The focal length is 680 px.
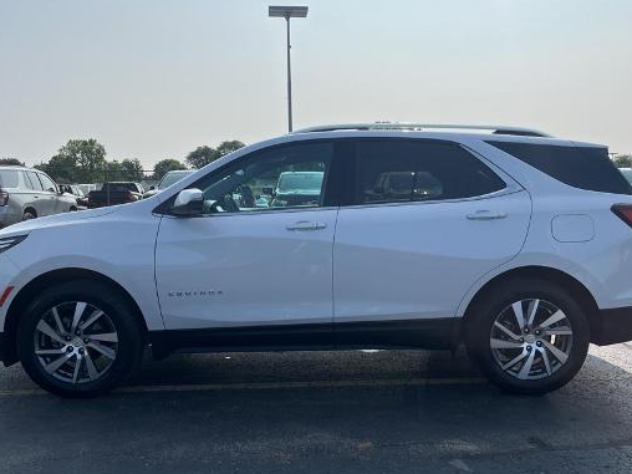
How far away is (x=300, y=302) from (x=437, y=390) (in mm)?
1311

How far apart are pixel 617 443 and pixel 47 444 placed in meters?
3.52

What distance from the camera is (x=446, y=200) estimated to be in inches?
196

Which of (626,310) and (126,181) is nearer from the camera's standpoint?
(626,310)

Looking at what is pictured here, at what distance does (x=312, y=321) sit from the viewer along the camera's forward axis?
192 inches

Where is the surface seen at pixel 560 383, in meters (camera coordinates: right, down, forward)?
(1.78, 1.07, 4.97)

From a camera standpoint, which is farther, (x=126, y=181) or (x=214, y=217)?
(x=126, y=181)

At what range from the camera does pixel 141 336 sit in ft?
16.2

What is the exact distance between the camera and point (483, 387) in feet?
17.4

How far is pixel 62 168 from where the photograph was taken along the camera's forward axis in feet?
133

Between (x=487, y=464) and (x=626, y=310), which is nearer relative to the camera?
(x=487, y=464)

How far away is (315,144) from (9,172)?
532 inches

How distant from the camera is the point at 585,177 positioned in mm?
5084

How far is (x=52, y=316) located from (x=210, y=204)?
139 centimetres

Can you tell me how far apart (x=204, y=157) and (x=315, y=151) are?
33.3 meters

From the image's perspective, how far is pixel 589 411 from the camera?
4.76 meters

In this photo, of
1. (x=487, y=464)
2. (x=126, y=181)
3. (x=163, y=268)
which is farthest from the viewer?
(x=126, y=181)

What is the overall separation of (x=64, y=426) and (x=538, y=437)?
121 inches

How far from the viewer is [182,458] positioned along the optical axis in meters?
4.01

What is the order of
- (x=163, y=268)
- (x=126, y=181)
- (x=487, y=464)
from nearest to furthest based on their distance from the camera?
(x=487, y=464) → (x=163, y=268) → (x=126, y=181)

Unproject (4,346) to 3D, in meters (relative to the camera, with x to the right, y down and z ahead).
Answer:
(-2.27, 0.80, 4.95)

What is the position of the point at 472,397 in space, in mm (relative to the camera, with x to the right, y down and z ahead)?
(1158, 1190, 5059)

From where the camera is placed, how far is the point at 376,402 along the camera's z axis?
4.94 m
